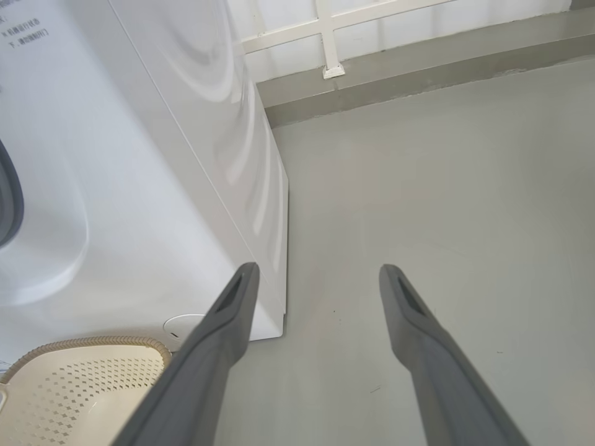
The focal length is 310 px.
Can you see whether the spot at (535, 236) or the spot at (2, 41) is farther from the camera?
The spot at (535, 236)

What is the distance between the camera and the spot at (47, 284)? A rough figure will do.
About 0.38 m

When you look at this picture and think about how far things are from the camera, which would you say is nearer, the spot at (347, 64) or the spot at (464, 124)?
The spot at (464, 124)

Depth estimate for the spot at (495, 337), please. A rough figure will do.
About 0.39 m

For this image, determine the depth of the spot at (208, 25). A rough figure will do.
About 0.39 m

